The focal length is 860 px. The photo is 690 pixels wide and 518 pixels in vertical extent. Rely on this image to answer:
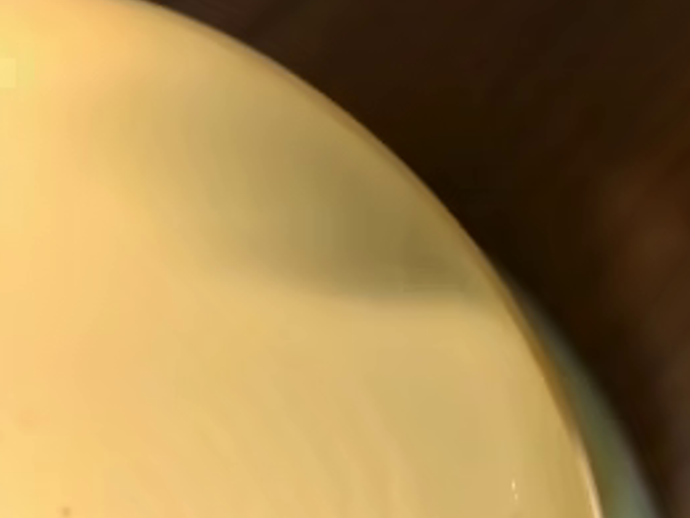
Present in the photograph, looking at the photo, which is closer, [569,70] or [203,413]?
[569,70]

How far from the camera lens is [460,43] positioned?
155mm

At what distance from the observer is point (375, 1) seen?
0.161 metres

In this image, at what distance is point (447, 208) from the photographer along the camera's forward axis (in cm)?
15.8

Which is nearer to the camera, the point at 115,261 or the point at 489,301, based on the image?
the point at 489,301

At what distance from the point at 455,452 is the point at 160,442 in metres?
0.067

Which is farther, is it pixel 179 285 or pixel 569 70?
pixel 179 285

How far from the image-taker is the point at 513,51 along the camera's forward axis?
0.151 m

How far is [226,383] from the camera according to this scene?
17.9 cm

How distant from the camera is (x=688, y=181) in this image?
0.140 meters

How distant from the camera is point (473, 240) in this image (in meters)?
0.156

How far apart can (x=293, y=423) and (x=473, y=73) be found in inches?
3.00

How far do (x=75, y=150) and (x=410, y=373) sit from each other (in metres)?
0.082

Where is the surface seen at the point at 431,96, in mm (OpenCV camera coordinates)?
(16, -29, 158)

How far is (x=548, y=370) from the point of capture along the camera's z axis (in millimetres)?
144

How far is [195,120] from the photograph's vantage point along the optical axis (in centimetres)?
16.9

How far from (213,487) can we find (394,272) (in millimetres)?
65

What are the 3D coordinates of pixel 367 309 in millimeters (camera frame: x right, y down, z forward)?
(5, 10, 162)

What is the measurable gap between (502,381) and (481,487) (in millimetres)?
22

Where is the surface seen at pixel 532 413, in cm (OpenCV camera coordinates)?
(3.3, 2.7, 14.9)
